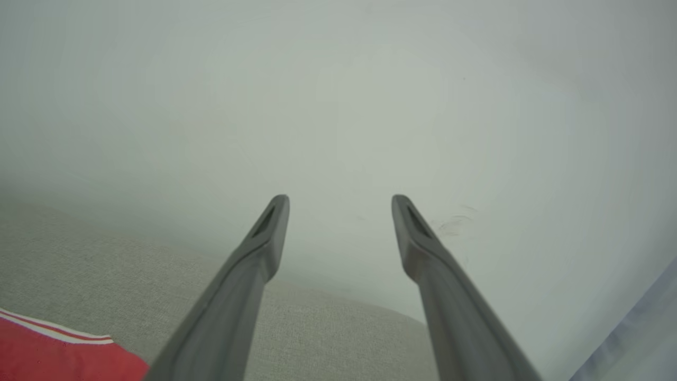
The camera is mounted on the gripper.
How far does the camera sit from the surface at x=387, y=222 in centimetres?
~55.1 centimetres

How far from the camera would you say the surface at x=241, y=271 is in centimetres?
~7.6 centimetres

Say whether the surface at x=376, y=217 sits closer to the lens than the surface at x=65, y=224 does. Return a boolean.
false

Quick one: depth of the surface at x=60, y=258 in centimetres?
~29.0 centimetres

